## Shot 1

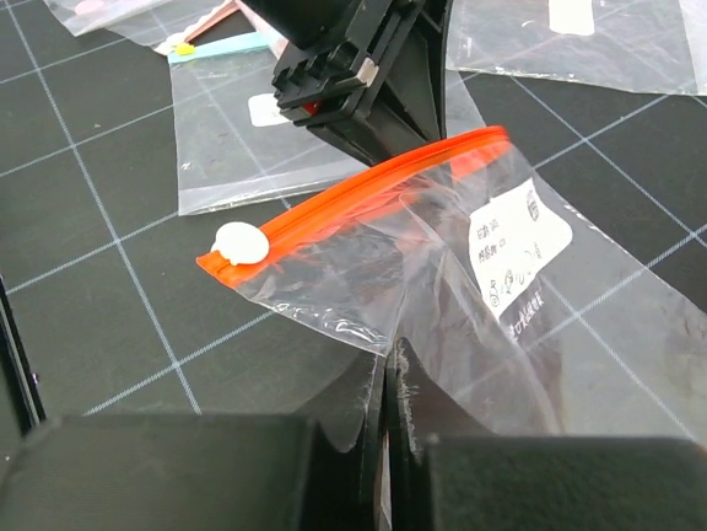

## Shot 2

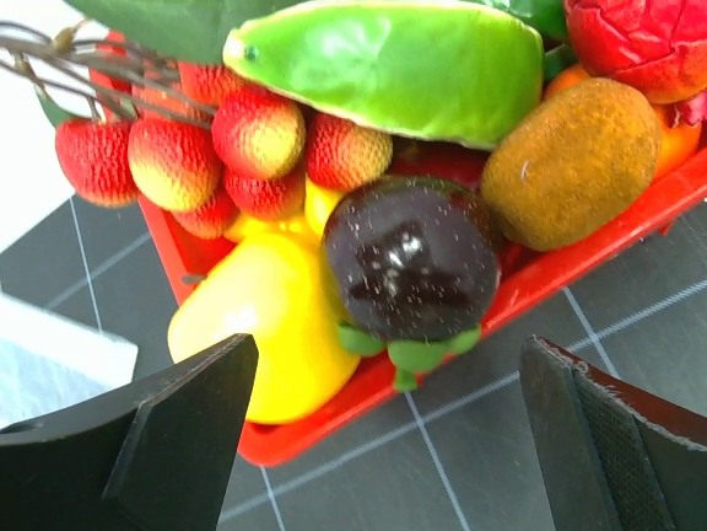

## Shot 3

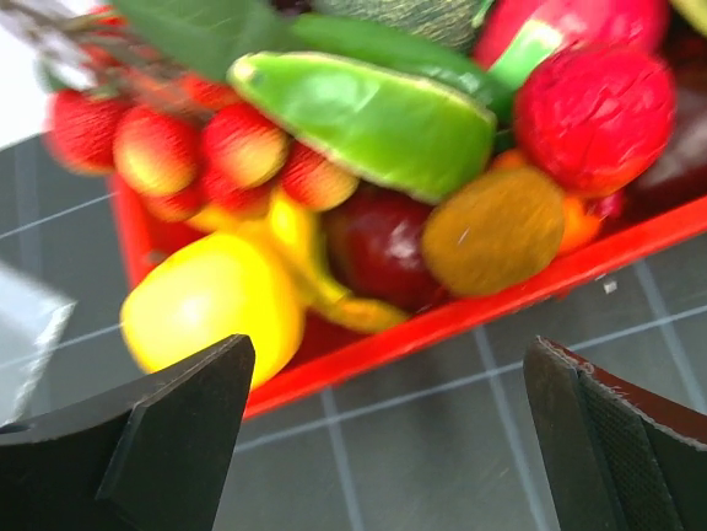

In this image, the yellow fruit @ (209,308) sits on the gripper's left.
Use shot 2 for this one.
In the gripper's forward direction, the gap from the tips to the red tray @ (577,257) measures 4 cm.
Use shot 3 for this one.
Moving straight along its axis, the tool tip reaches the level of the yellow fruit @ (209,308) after 4 cm.
